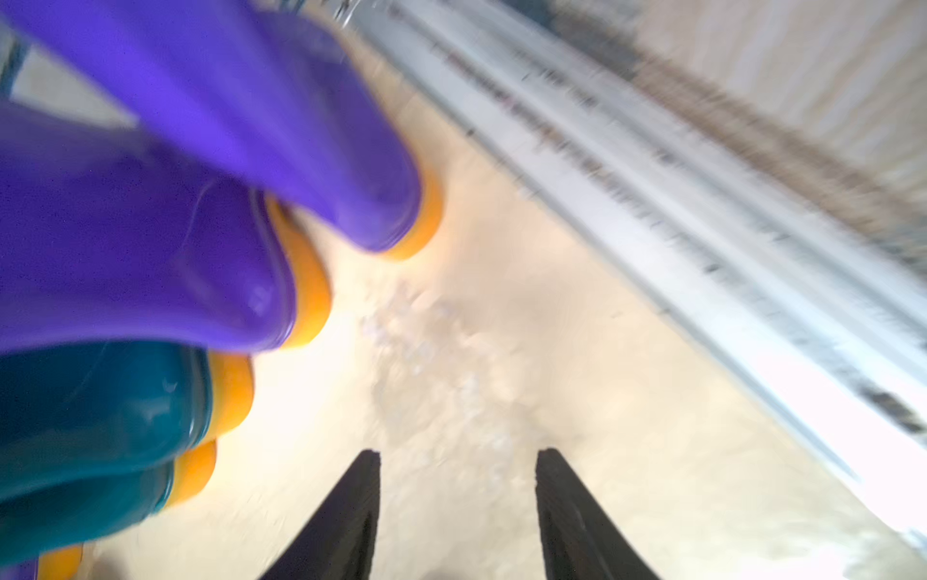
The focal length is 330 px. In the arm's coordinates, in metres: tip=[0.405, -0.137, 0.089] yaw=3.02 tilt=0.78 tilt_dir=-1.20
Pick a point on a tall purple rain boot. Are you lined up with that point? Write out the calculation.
Tall purple rain boot: at (310, 148)
Where the gripper would land if lowered straight down: (524, 426)
Error right in the picture ≈ -0.049 m
Error up in the picture ≈ 0.099 m
Picture right, in the arm's axes = (cos(yaw), sin(yaw)) = (cos(3.02), sin(3.02)) = (-0.993, 0.121)
Picture up, in the arm's axes = (-sin(yaw), cos(yaw)) = (-0.121, -0.993)
Move = error right * picture right + error up * picture up = -0.049 * (-0.993, 0.121) + 0.099 * (-0.121, -0.993) = (0.037, -0.104) m
Target = tip + move = (0.405, -0.137) + (0.037, -0.104) = (0.442, -0.241) m
Distance to move = sqrt(0.037^2 + (-0.104)^2) = 0.110 m
Lined up (within 0.02 m)? 0.110 >= 0.02, so no
